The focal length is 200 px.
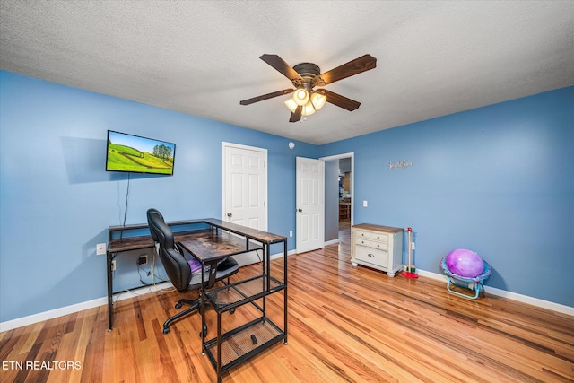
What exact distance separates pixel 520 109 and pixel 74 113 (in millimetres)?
5236

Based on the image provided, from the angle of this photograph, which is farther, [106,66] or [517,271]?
[517,271]

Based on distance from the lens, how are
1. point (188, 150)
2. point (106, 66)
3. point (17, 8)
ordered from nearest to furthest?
point (17, 8) < point (106, 66) < point (188, 150)

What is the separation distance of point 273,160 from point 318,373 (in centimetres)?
324

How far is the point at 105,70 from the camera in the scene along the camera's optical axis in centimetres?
191

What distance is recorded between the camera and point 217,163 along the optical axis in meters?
3.27

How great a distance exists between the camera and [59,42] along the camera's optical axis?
61.2 inches

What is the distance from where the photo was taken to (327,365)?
1.57 m

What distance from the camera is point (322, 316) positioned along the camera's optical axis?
2180 mm

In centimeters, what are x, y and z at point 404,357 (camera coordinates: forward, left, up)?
(165, -96, -135)

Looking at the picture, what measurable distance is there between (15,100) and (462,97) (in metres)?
4.82

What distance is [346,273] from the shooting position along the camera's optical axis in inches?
132

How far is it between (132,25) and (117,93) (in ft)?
4.41

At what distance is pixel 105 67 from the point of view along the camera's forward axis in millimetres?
1866

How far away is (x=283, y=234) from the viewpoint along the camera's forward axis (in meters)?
4.15

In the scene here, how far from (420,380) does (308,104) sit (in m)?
2.30

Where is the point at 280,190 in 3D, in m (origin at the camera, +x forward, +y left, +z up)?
(4.12, 0.14, 0.02)

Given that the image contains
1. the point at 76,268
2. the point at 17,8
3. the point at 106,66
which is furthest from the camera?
the point at 76,268

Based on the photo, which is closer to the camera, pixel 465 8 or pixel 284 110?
pixel 465 8

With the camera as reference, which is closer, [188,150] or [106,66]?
[106,66]

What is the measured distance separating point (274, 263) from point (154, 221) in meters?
2.49

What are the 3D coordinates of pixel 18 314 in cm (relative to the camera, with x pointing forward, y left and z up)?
(197, 262, -120)

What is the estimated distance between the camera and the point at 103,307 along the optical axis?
7.68ft
